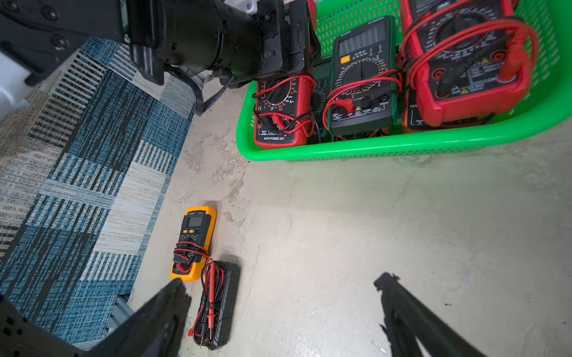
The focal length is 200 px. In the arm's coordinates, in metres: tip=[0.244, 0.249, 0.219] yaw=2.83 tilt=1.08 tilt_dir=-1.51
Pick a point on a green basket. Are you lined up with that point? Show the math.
Green basket: at (402, 148)
Spot straight below the gripper: (376, 294)
Gap right in the picture ≈ 0.067 m
Gap up in the picture ≈ 0.116 m
Picture right, in the arm's axes = (cos(yaw), sin(yaw)) = (cos(2.83), sin(2.83)) = (-0.952, 0.307)
Picture up, in the arm's axes = (-sin(yaw), cos(yaw)) = (-0.307, -0.952)
Move = gap right × picture right + gap up × picture up = 0.067 × (-0.952, 0.307) + 0.116 × (-0.307, -0.952) = (-0.099, -0.090) m
Goal = tip + move = (0.244, 0.249) + (-0.099, -0.090) = (0.145, 0.159) m
Distance to move = √((-0.099)² + (-0.090)²) = 0.134 m
Lined up (within 0.02 m)? 0.134 ≥ 0.02, so no
